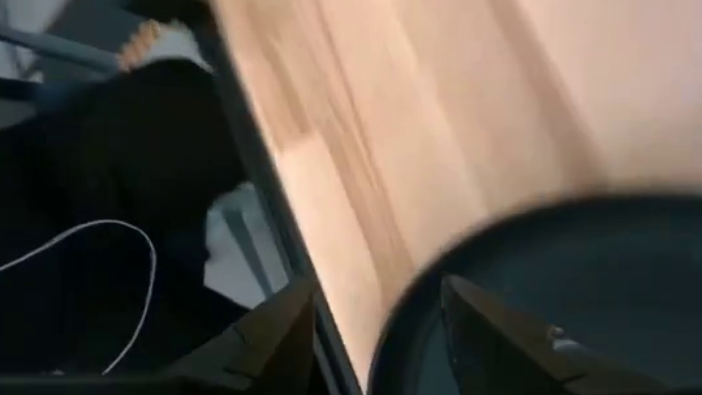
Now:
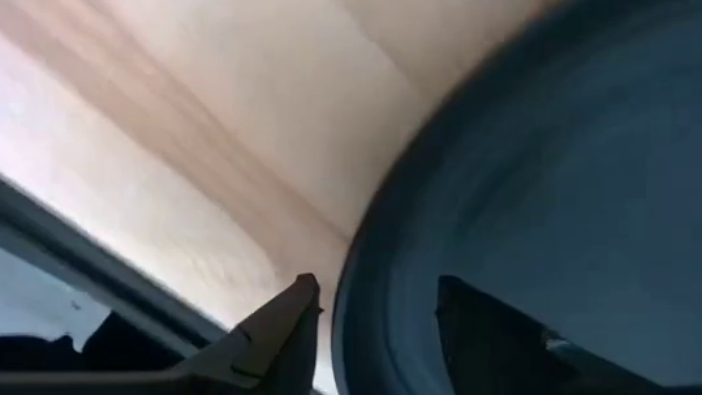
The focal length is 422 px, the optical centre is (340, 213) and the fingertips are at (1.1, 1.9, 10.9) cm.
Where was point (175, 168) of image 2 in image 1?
[360, 222]
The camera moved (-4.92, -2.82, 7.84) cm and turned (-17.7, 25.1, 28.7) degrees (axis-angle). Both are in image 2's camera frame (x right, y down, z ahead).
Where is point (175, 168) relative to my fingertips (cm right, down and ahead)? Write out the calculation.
In image 1: (360, 222)
Lens distortion: small
Corrected for the turn = (360, 222) rotated by (17.7, -25.1, -28.7) degrees = (136, 125)
Shift in y = 125 - 168 = -43 px
Pixels from centre = 125 - 213 = -88 px
Depth = (focal length × move down - pixels from centre × move ahead) / shift = (422 × (-2.82) - (-88) × 7.84) / (-43) = (-1190.04 - (-689.92)) / (-43) = -500.12 / (-43) = 11.6 cm
Right of the camera = (x - centre x) × depth / focal length = (175 - 340) × 11.6 / 422 = -4.5 cm
Down from the camera = (y - centre y) × depth / focal length = (168 - 213) × 11.6 / 422 = -1.2 cm
From the fingertips = (right, down, depth) - fingertips = (-4.5, -1.2, 11.6) - (1.1, 1.9, 10.9) = (-5.6, -3.1, 0.7) cm
Between the fingers? no
